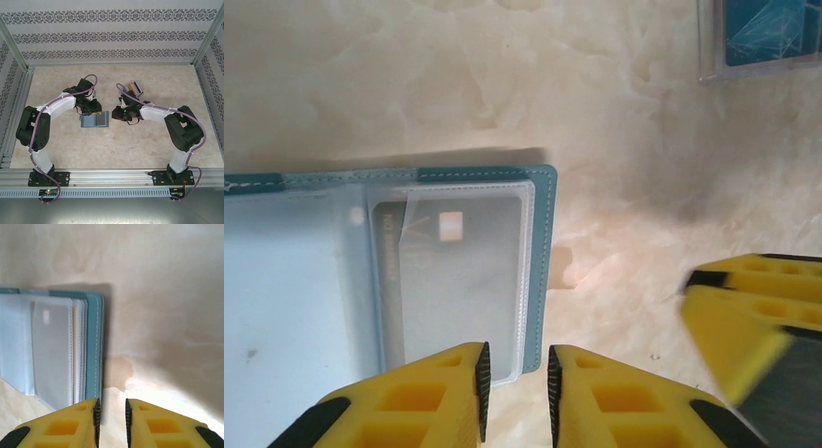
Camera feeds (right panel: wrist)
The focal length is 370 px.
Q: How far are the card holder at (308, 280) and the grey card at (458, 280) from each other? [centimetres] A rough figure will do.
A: 5 centimetres
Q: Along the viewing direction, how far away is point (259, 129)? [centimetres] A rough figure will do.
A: 11 centimetres
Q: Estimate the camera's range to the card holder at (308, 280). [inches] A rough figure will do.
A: 5 inches
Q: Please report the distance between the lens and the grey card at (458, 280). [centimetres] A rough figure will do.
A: 14 centimetres
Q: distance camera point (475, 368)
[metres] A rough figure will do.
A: 0.08 metres
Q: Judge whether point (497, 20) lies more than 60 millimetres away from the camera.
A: yes
